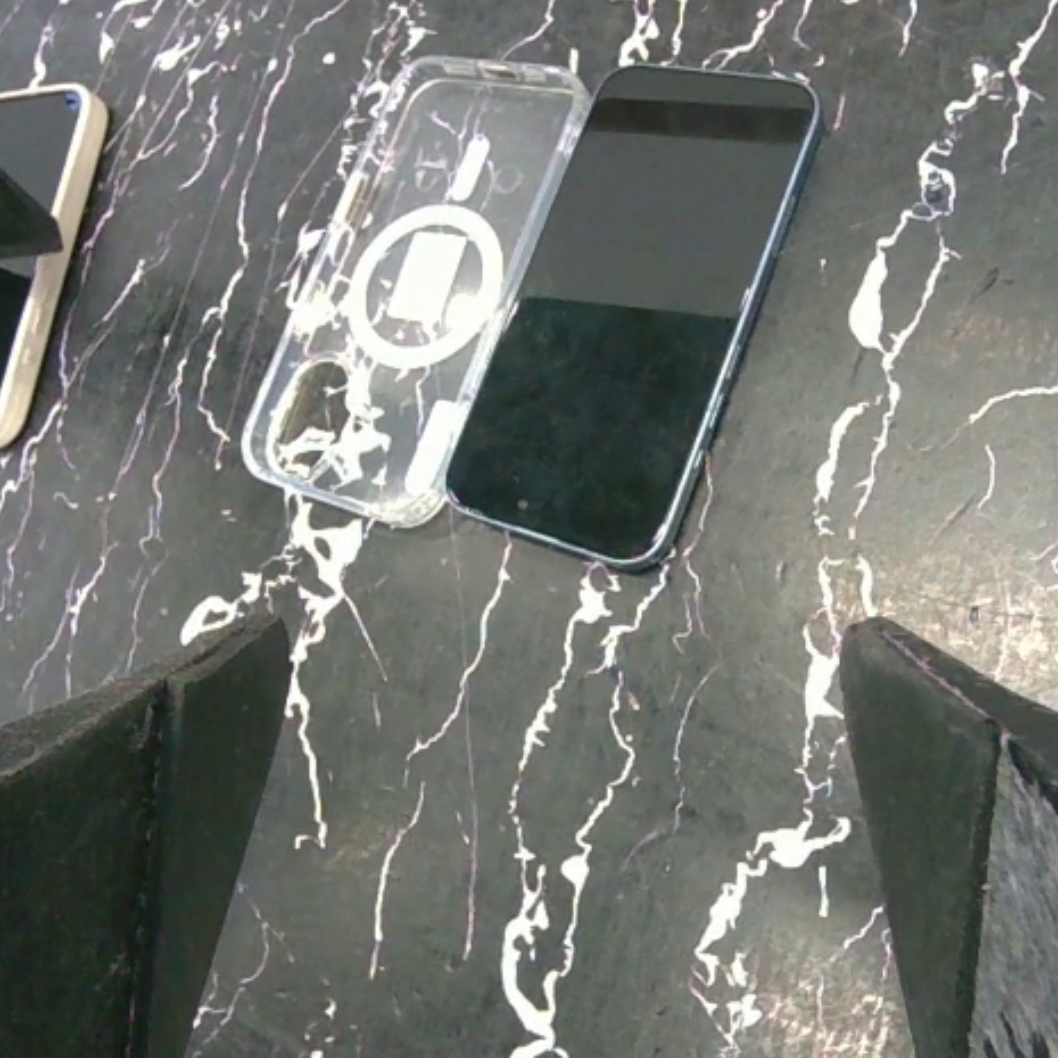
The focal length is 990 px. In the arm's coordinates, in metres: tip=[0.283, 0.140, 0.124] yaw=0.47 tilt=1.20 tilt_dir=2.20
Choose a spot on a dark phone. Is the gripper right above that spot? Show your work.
Dark phone: pixel (620, 346)
Spot straight below the gripper: (748, 708)
Error right in the picture ≈ -0.028 m
Error up in the picture ≈ 0.100 m
Picture right, in the arm's axes = (cos(yaw), sin(yaw)) = (cos(0.47), sin(0.47)) = (0.892, 0.453)
Picture up, in the arm's axes = (-sin(yaw), cos(yaw)) = (-0.453, 0.892)
Move = error right × picture right + error up × picture up = -0.028 × (0.892, 0.453) + 0.100 × (-0.453, 0.892) = (-0.070, 0.077) m
Goal = tip + move = (0.283, 0.140) + (-0.070, 0.077) = (0.213, 0.217) m
Distance to move = √((-0.070)² + 0.077²) = 0.104 m
Lined up (within 0.02 m)? 0.104 ≥ 0.02, so no
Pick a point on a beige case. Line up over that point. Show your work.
Beige case: pixel (3, 431)
Spot straight below the gripper: (748, 708)
Error right in the picture ≈ -0.276 m
Error up in the picture ≈ 0.115 m
Picture right, in the arm's axes = (cos(yaw), sin(yaw)) = (cos(0.47), sin(0.47)) = (0.892, 0.453)
Picture up, in the arm's axes = (-sin(yaw), cos(yaw)) = (-0.453, 0.892)
Move = error right × picture right + error up × picture up = -0.276 × (0.892, 0.453) + 0.115 × (-0.453, 0.892) = (-0.298, -0.022) m
Goal = tip + move = (0.283, 0.140) + (-0.298, -0.022) = (-0.015, 0.118) m
Distance to move = √((-0.298)² + (-0.022)²) = 0.299 m
Lined up before moving (within 0.02 m)? 0.299 ≥ 0.02, so no
